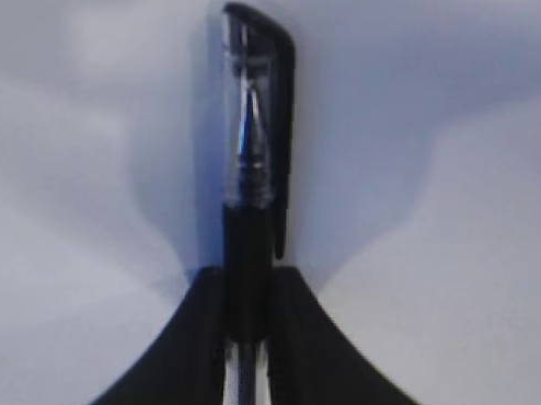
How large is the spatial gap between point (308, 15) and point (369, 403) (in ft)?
0.21

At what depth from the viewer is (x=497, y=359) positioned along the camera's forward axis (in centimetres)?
12.8

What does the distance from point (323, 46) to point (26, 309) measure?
85mm

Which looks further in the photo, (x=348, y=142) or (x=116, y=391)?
(x=348, y=142)

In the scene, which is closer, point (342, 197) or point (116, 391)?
point (116, 391)

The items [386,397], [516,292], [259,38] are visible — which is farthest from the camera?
[516,292]

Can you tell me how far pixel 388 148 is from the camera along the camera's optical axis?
10.6 centimetres

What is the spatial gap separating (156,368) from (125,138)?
1.81 inches

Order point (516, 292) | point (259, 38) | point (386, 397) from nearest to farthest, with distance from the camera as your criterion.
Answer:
point (386, 397) < point (259, 38) < point (516, 292)

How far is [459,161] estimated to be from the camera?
108 millimetres

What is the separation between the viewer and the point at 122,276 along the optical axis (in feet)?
0.38

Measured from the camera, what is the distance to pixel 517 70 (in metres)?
0.10

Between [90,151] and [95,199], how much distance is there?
1.0 centimetres

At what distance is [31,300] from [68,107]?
0.149 ft

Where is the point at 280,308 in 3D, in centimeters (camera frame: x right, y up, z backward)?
(0.2, -1.9, -9.8)

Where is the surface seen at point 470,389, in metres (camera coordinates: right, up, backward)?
(0.047, -0.044, -0.132)

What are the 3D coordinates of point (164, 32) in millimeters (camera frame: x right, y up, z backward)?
(-19, 31, -96)

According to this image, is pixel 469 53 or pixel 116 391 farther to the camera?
pixel 469 53

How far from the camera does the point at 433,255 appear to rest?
11.6cm

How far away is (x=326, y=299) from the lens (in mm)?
121

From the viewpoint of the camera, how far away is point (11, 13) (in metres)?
0.10

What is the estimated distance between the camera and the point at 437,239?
11.5cm
